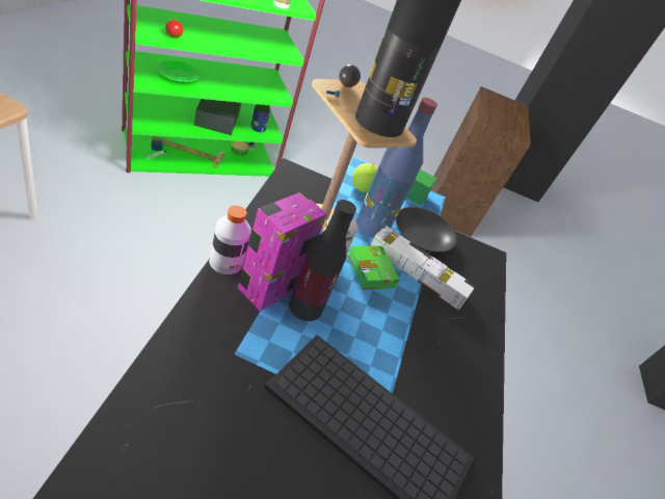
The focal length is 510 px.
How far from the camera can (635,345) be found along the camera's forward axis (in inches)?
95.12

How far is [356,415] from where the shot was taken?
2.441 ft

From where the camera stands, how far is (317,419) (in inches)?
28.51

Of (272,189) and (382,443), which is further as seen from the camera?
(272,189)

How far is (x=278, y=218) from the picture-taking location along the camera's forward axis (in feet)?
2.457

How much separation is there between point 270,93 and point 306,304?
165.7 centimetres

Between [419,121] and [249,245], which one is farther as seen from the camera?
[419,121]

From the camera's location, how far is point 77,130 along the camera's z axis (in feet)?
7.690

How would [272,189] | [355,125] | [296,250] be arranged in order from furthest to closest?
[272,189], [355,125], [296,250]

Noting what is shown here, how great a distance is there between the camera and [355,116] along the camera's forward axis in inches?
34.17

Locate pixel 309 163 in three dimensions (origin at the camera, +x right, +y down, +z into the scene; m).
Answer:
(-0.124, -0.453, 2.704)

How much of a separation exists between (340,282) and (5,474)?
3.432ft

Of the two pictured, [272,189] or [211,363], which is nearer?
[211,363]

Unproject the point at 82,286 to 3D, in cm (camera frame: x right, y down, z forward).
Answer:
(-86.0, 12.7, 176.1)

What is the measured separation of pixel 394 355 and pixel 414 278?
0.202 metres

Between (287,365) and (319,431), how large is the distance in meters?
0.110

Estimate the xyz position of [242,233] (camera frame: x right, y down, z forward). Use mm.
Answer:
(-147, -26, 836)

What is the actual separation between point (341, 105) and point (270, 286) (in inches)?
13.22

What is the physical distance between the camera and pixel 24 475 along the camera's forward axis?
131.0cm

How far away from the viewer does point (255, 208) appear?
1032mm

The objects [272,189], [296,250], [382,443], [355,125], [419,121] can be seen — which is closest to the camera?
[382,443]

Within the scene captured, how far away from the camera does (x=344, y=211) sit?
723 mm

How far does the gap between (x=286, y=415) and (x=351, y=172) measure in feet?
2.180
